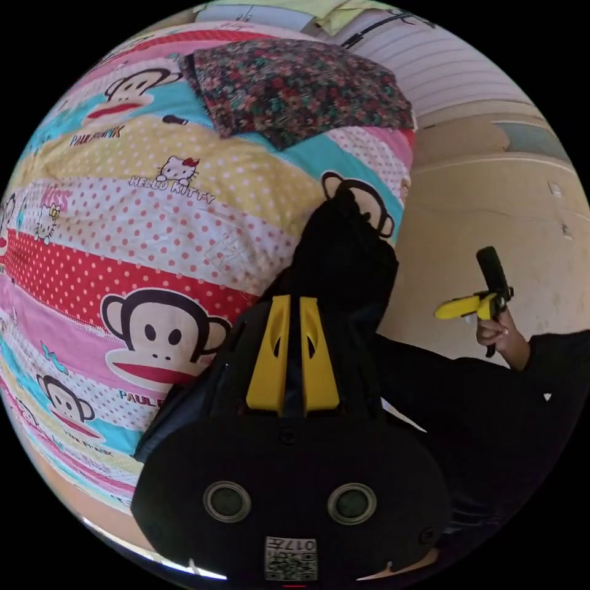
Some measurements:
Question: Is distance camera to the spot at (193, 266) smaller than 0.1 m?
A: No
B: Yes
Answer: A: No

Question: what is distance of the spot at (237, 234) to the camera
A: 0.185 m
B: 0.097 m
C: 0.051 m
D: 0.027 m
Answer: A: 0.185 m

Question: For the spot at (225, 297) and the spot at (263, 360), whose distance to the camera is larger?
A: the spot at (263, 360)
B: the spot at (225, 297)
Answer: B: the spot at (225, 297)

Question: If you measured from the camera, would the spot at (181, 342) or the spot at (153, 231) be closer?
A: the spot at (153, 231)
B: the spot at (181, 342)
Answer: A: the spot at (153, 231)

